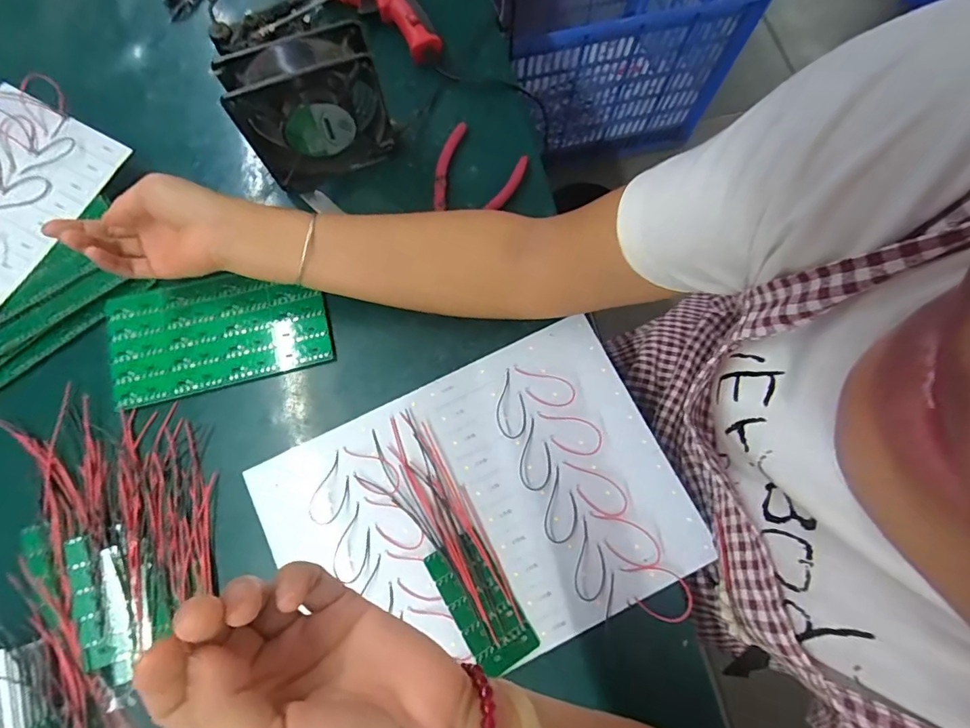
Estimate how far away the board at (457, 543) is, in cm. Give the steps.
Edge pixels: (372, 436), (520, 659)
True size ≈ 21.6 cm
Size in the image = sqrt((520 - 372)^2 + (659 - 436)^2) = 268 px
Focal length ≈ 490 px
Depth = focal length * true size / size in the image = 490 * 21.6 / 268 = 39.5 cm
